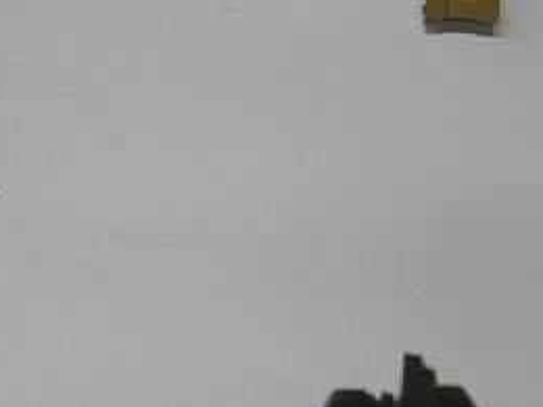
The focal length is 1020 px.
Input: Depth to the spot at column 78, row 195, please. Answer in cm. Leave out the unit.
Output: 41.0
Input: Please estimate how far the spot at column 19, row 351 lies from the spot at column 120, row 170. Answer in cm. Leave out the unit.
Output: 8.6
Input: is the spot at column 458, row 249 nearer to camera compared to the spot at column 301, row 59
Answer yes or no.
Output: Yes
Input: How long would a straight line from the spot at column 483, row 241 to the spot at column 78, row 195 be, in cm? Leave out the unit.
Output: 15.8
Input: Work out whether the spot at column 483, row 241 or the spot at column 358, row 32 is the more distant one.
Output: spot at column 358, row 32
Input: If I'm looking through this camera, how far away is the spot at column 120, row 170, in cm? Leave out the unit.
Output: 41.8
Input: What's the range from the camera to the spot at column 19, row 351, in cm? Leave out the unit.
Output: 36.8
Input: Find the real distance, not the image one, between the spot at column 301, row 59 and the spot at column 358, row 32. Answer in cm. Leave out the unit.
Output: 3.1
